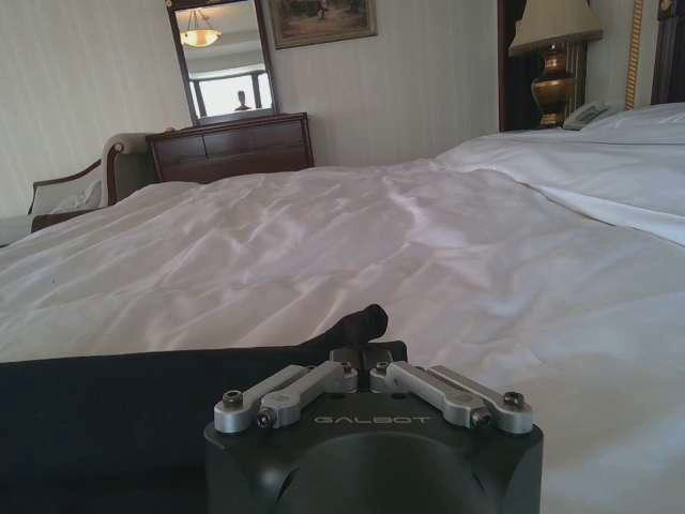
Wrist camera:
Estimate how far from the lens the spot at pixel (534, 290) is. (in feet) 1.3
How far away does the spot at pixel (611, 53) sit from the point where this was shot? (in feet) 6.7
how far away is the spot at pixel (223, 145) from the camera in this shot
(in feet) 9.8
